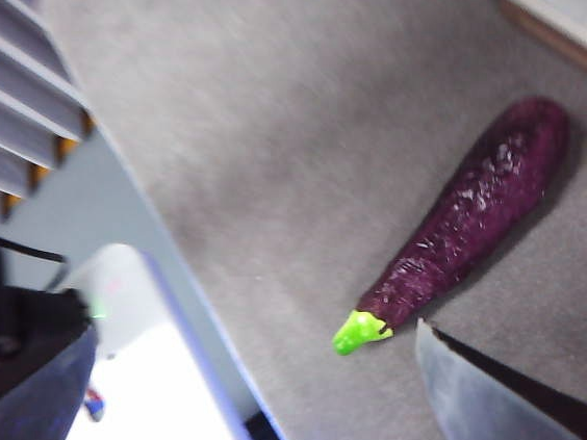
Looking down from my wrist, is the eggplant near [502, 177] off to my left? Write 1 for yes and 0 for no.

0

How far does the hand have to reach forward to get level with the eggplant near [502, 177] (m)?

0.118 meters

